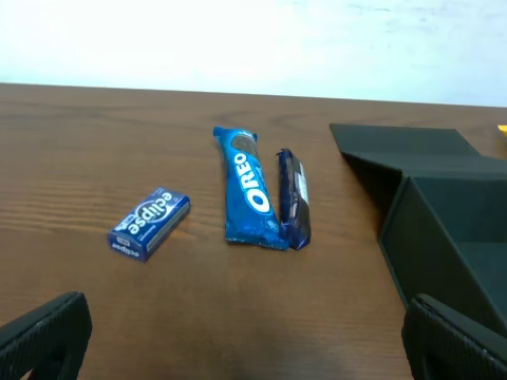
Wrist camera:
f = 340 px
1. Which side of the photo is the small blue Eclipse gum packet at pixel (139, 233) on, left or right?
left
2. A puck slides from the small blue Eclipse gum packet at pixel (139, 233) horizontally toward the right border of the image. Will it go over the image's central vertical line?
yes
